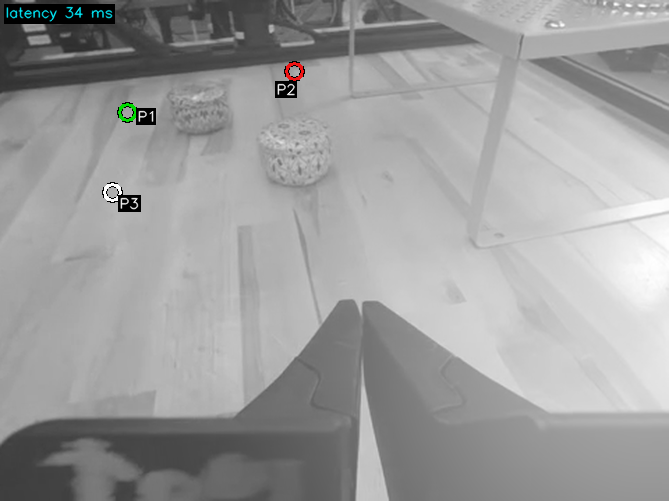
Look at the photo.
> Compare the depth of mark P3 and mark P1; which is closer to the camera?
mark P3
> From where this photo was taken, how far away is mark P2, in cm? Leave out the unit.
63.1
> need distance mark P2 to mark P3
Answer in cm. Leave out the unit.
34.4
